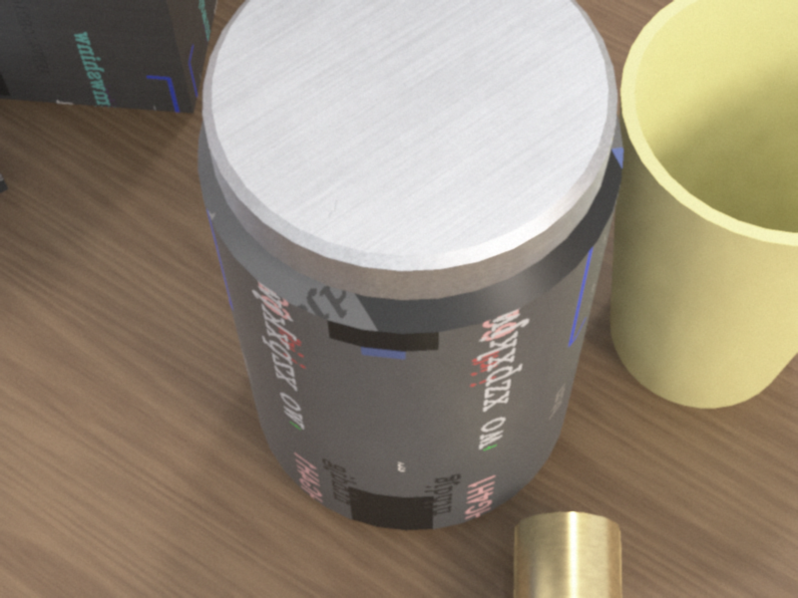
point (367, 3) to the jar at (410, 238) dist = 2.2 in.
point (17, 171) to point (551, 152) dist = 8.8 in.
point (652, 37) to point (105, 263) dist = 7.1 in.
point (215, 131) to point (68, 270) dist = 6.4 in.
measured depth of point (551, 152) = 10.0 in.
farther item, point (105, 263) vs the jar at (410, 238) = Point (105, 263).
